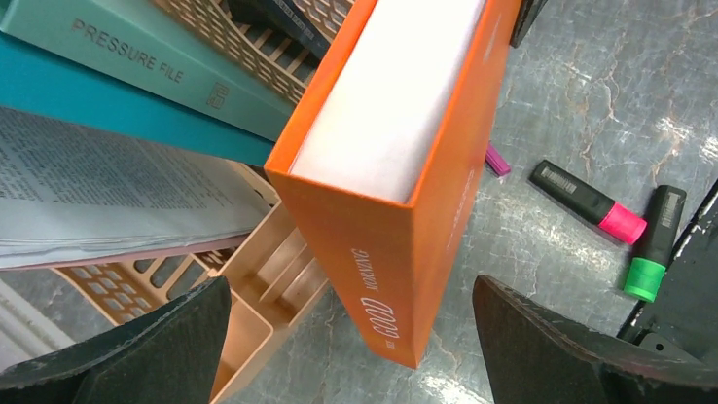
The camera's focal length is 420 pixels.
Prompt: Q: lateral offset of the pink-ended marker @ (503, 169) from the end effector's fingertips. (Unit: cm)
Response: right: 14 cm

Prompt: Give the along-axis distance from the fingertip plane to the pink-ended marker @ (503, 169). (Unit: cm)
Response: approx. 21 cm

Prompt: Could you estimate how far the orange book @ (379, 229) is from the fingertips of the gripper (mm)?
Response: approx. 39 mm

